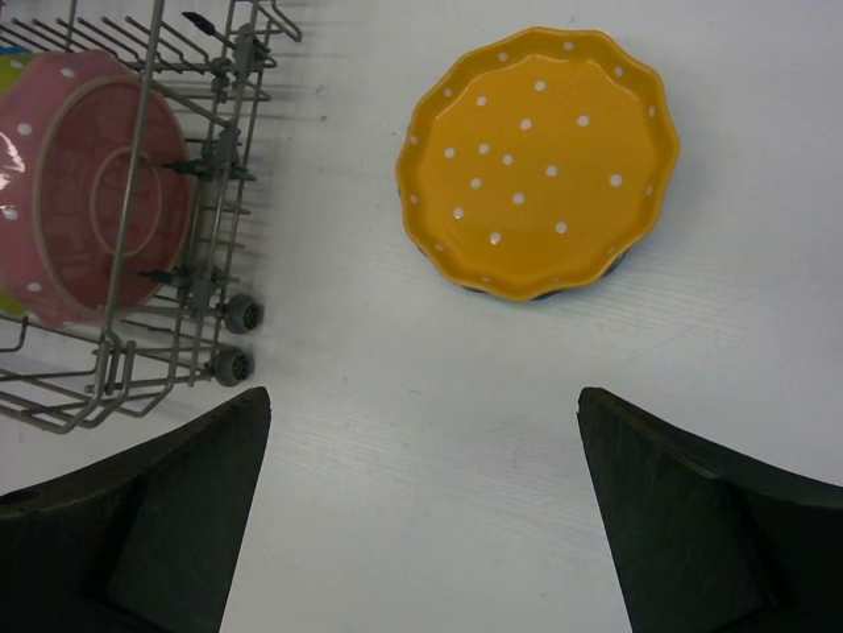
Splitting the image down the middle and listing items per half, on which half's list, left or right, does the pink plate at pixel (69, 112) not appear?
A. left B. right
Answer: B
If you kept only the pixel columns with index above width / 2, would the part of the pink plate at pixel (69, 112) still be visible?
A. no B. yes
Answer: A
